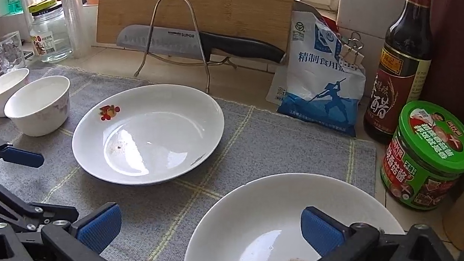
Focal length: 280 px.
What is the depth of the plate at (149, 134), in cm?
32.4
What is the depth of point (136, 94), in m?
0.38
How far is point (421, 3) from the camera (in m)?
0.22
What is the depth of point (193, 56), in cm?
42.7
